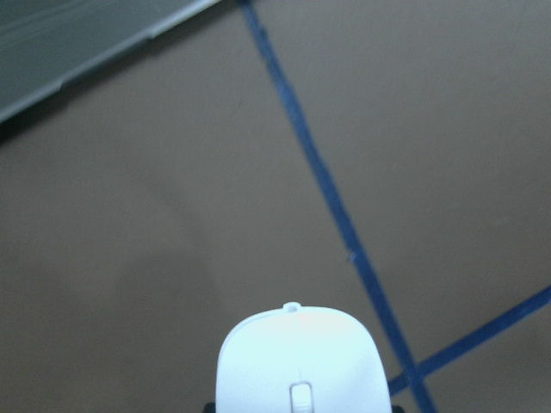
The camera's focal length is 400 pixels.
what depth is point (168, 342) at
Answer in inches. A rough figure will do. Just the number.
10
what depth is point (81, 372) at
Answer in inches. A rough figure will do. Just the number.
10
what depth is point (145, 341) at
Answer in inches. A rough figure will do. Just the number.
10
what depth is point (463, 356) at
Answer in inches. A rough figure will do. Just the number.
10
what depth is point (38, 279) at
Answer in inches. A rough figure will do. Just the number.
10
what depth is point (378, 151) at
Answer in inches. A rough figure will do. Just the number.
10
